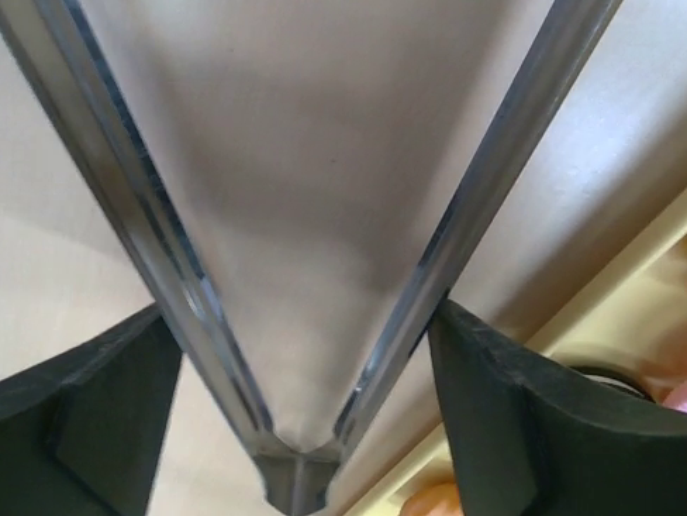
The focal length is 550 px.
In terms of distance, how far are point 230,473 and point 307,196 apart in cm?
14.0

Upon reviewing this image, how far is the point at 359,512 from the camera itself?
0.207 meters

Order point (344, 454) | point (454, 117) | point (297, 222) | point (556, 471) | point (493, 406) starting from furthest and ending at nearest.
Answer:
point (344, 454) > point (297, 222) > point (454, 117) > point (493, 406) > point (556, 471)

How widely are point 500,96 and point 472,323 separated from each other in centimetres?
4.7

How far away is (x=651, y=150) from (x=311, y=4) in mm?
74

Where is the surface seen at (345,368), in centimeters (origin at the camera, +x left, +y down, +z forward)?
(-0.1, 3.4, 17.0)

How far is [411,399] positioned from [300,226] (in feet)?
0.236

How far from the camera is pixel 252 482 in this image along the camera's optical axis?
22.4 centimetres

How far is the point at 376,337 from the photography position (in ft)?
0.522

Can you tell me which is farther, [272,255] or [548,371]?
[272,255]

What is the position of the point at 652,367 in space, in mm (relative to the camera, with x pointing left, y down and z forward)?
(-82, 29, 147)

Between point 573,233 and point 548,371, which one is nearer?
point 548,371

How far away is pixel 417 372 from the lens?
0.166m

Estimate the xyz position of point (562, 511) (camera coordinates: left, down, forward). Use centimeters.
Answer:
(-2.6, 3.0, 6.7)

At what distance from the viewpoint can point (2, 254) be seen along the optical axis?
15.7 centimetres

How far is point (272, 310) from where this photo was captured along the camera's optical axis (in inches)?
6.20

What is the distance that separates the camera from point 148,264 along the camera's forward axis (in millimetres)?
117

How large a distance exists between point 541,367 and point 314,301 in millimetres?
72

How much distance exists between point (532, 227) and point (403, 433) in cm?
9.1

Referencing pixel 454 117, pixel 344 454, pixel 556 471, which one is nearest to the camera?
pixel 556 471

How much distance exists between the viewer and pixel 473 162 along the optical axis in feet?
0.384

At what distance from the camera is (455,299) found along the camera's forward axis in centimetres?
14.6
